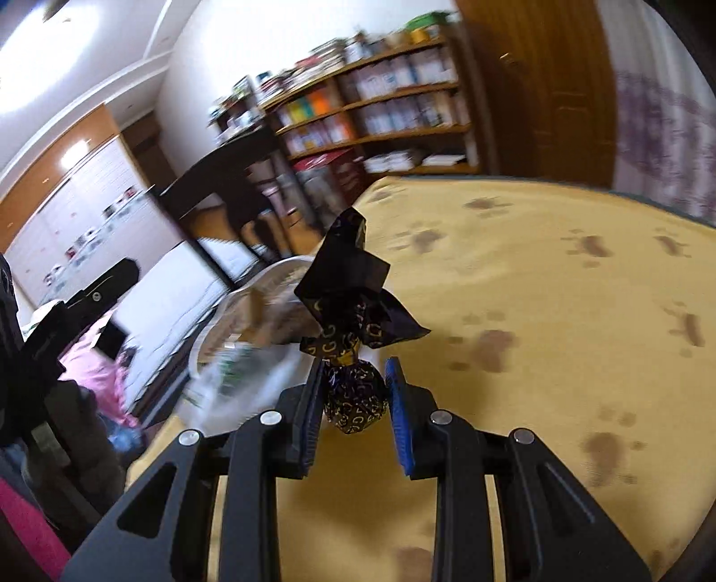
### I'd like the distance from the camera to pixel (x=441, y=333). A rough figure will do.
25 centimetres.

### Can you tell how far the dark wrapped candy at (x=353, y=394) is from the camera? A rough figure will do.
11 centimetres.

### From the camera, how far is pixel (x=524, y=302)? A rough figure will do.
23 centimetres.

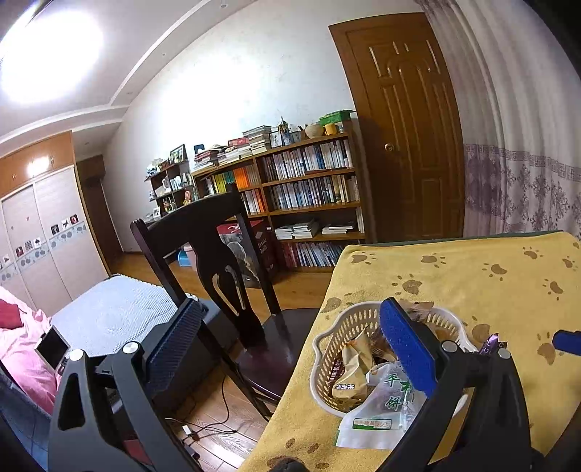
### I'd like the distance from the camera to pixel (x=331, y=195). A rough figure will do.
170 centimetres.

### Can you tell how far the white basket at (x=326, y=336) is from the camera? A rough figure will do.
24 centimetres.

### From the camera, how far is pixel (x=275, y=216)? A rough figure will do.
200 centimetres.

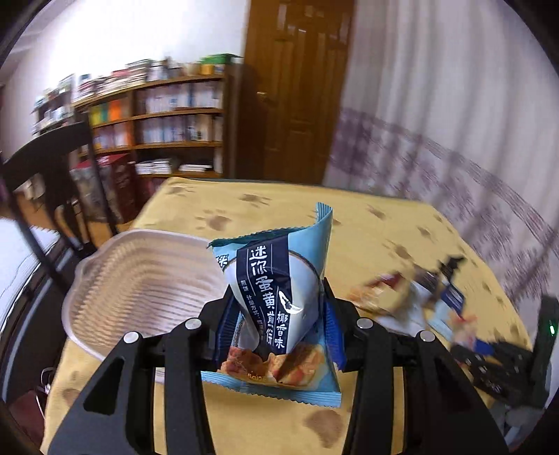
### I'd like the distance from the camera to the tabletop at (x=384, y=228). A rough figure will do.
44 centimetres.

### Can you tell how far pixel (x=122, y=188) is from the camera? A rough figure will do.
141 centimetres.

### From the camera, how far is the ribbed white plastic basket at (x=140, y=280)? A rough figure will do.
23 centimetres.

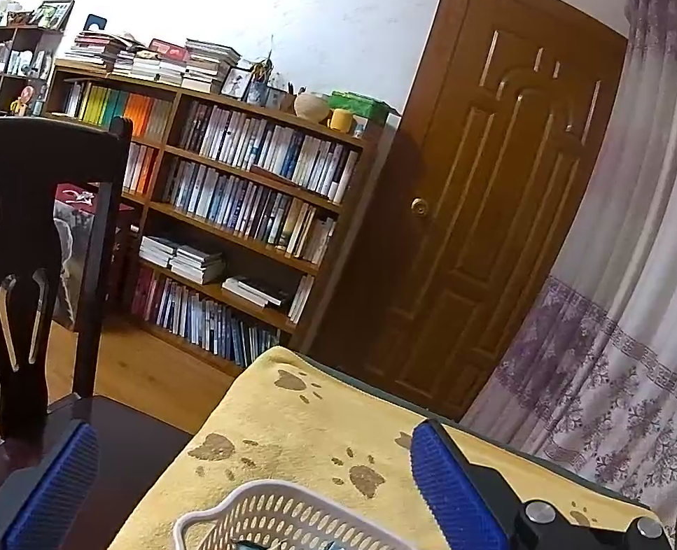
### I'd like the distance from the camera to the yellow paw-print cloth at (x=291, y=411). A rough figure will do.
45 centimetres.

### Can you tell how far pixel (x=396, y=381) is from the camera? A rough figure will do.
191 centimetres.

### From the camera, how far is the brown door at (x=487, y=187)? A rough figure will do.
170 centimetres.

